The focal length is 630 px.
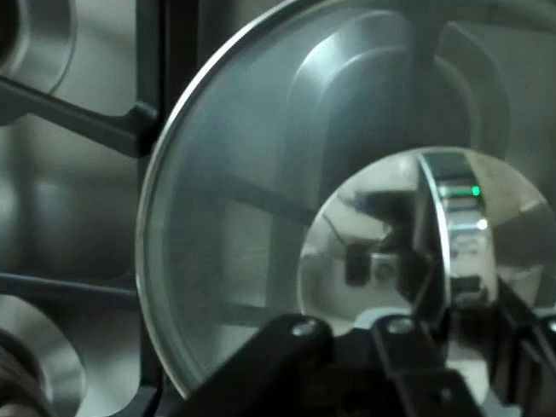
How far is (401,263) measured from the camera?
17.9cm

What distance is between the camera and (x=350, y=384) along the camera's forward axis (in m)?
0.117

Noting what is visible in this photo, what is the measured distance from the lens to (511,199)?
0.183 m

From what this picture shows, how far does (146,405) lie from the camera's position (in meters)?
0.337

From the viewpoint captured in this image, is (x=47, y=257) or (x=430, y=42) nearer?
(x=430, y=42)

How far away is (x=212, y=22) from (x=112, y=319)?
181mm

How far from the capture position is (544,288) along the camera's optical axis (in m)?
0.191

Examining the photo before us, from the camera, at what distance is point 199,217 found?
8.05 inches

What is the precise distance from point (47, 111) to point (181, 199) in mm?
98

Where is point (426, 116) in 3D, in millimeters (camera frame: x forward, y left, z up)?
(194, -47, 29)

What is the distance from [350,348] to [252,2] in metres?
0.226

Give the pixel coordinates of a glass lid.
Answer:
(377, 216)

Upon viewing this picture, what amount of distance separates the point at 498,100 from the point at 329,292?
81mm

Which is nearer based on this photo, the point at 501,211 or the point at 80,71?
the point at 501,211

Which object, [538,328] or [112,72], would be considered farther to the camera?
[112,72]

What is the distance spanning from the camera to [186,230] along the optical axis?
8.07 inches

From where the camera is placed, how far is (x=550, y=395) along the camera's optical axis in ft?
0.378

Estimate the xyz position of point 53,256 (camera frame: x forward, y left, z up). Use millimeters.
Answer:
(381, 131, -28)
